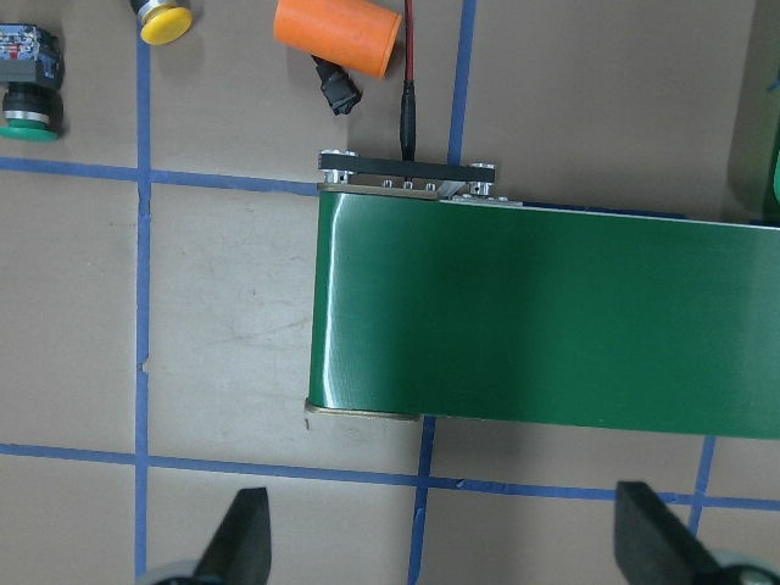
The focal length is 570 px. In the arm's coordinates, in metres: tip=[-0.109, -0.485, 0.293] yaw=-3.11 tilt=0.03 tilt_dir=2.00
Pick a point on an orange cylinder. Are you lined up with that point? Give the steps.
Orange cylinder: at (350, 33)
Going straight down, the gripper lands at: (409, 330)
Offset right in the image: about -0.035 m
Offset up in the image: about 0.201 m
Image right, in the arm's axes = (cos(yaw), sin(yaw)) = (cos(-3.11), sin(-3.11)) = (-1.000, -0.032)
Image up, in the arm's axes = (-sin(yaw), cos(yaw)) = (0.032, -1.000)
Move = offset right * image right + offset up * image up = -0.035 * (-1.000, -0.032) + 0.201 * (0.032, -1.000) = (0.041, -0.200) m
New position = tip + move = (-0.109, -0.485) + (0.041, -0.200) = (-0.068, -0.685) m
Length of the move = sqrt(0.041^2 + (-0.200)^2) = 0.204 m
Lined up (within 0.02 m)? 0.204 >= 0.02, so no
